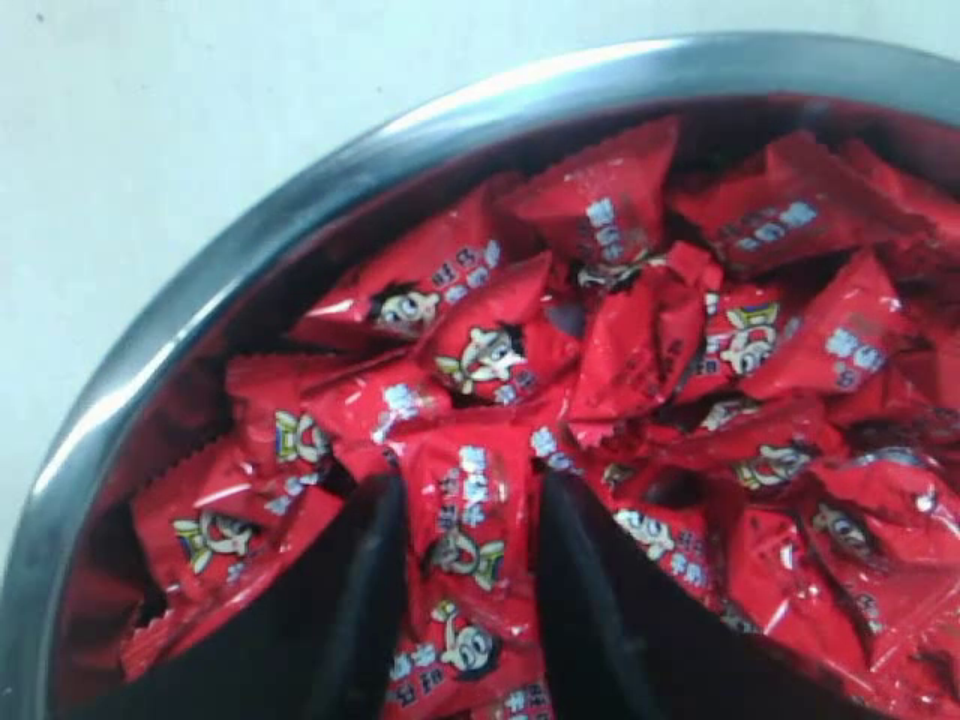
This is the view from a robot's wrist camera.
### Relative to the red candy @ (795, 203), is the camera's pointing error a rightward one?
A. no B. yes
A.

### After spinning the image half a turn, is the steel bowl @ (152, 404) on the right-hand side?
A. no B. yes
B.

